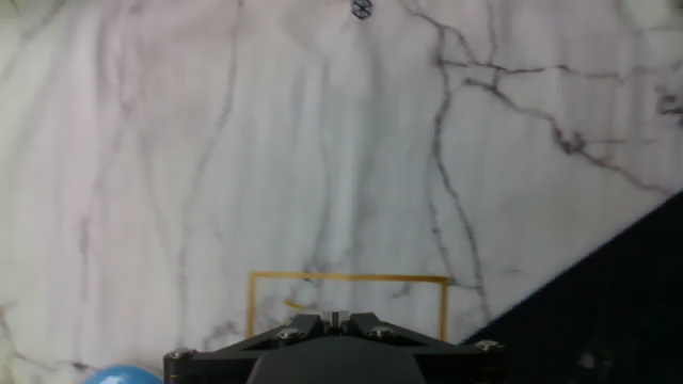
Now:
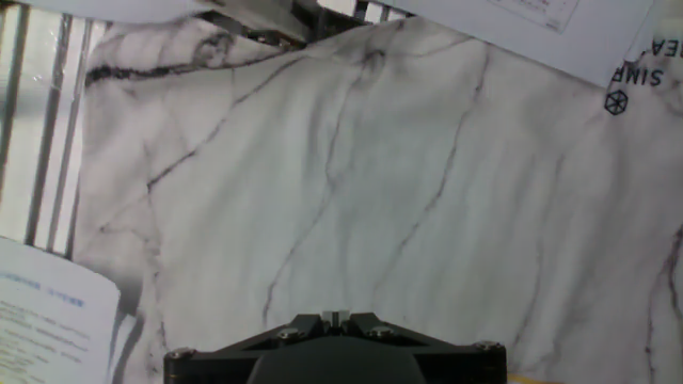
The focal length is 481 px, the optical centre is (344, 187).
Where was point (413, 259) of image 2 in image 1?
[214, 177]
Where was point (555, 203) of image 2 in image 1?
[331, 106]
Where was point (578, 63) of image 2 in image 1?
out of view
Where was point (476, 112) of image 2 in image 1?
[244, 28]
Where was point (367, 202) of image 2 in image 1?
[161, 124]
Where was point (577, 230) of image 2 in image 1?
[357, 130]
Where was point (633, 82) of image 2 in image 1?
out of view
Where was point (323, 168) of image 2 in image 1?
[116, 95]
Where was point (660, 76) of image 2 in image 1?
out of view
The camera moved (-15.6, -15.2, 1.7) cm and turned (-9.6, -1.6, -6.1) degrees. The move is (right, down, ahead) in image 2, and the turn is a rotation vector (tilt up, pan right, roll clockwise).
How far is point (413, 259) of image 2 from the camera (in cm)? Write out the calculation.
Same point in image 1: (214, 177)
Lens distortion: small
Without the rotation = (214, 177) rotated by (9.6, 1.6, 6.1) degrees = (232, 82)
Disparity in x = 232 − 413 = -181 px
Pixels from centre = 232 − 344 = -112 px
Depth = (focal length × move right − pixels from centre × move ahead) / disparity = (481 × (-15.6) − (-112) × 1.7) / (-181) = (-7503.6 − (-190.4)) / (-181) = -7313.2 / (-181) = 40.4 cm
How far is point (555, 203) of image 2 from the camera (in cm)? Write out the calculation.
Same point in image 1: (331, 106)
Lens distortion: small
Without the rotation = (331, 106) rotated by (9.6, 1.6, 6.1) degrees = (358, 20)
Disparity in x = 358 − 555 = -197 px
Pixels from centre = 358 − 344 = 14 px
Depth = (focal length × move right − pixels from centre × move ahead) / disparity = (481 × (-15.6) − 14 × 1.7) / (-197) = (-7503.6 − 23.8) / (-197) = -7527.4 / (-197) = 38.2 cm
